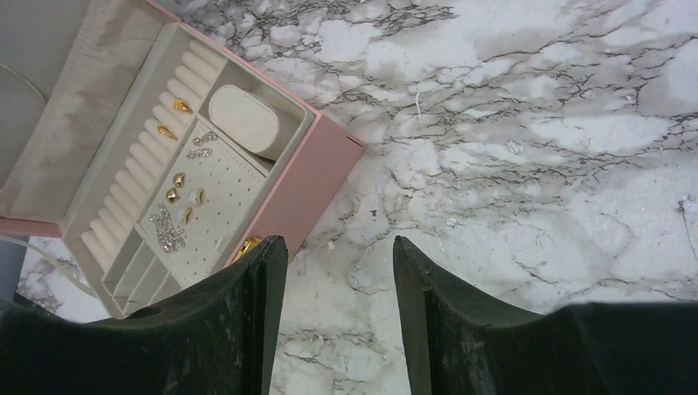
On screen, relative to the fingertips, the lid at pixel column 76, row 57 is higher.
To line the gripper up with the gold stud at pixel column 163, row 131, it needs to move 153 mm to the left.
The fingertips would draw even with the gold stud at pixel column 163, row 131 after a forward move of 155 mm.
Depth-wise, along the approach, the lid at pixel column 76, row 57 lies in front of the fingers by 181 mm.
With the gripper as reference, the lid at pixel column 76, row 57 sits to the left.
